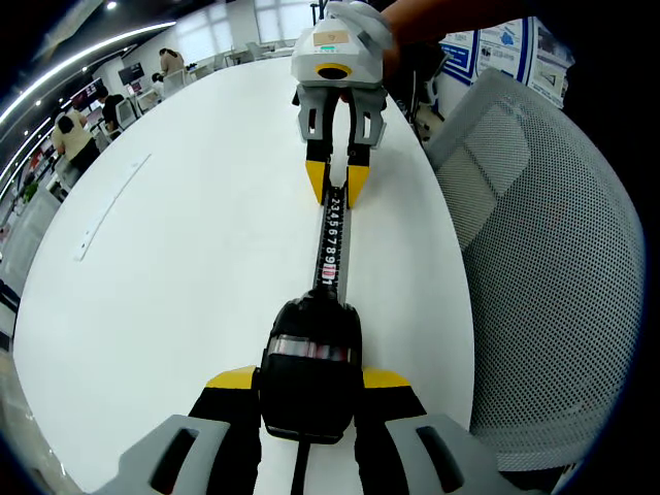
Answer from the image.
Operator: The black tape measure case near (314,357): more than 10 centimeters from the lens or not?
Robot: No
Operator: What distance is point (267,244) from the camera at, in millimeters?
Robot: 216 millimeters
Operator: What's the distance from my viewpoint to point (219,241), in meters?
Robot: 0.221 meters
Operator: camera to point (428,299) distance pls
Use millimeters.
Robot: 180 millimeters
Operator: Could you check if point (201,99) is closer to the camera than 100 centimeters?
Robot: Yes
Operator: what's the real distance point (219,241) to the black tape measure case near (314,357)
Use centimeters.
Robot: 18.6 centimeters
